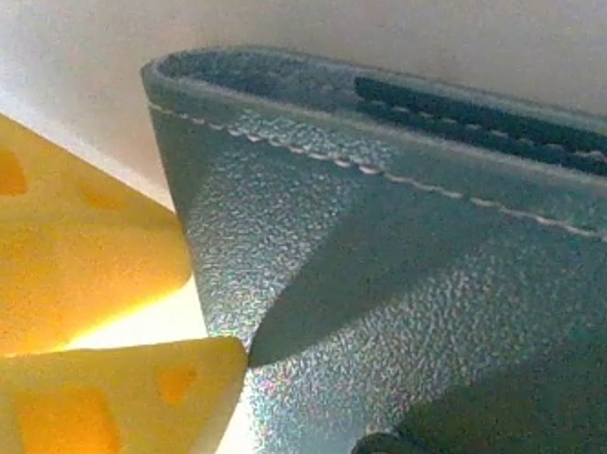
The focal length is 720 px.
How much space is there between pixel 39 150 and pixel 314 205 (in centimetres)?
5.1

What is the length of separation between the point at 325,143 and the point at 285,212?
0.040 feet

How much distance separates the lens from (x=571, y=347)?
62 mm

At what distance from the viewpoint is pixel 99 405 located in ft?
0.262

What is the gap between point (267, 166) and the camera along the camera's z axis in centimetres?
8.1

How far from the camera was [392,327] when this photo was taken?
3.06 inches

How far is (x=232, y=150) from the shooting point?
84 millimetres

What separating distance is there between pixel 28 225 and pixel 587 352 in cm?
7.1

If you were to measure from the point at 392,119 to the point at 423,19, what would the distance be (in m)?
0.011

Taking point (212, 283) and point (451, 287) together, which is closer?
point (451, 287)

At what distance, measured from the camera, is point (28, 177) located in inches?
4.07

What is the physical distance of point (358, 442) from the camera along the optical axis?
0.296ft

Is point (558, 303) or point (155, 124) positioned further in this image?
point (155, 124)

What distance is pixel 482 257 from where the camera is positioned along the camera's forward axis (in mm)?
65

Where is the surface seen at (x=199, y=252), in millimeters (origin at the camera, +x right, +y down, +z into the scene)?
(-14, 4, 100)

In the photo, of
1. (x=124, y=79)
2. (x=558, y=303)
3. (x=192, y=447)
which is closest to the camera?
(x=558, y=303)

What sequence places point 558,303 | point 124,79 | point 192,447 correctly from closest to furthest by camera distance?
point 558,303 < point 192,447 < point 124,79

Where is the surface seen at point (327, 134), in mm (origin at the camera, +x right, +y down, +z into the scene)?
(2, -9, 73)

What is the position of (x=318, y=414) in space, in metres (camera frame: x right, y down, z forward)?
(0.002, 0.025, 0.096)

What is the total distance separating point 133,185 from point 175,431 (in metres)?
0.059

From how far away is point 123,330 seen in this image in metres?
0.130

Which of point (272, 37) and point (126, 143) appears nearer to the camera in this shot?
point (272, 37)
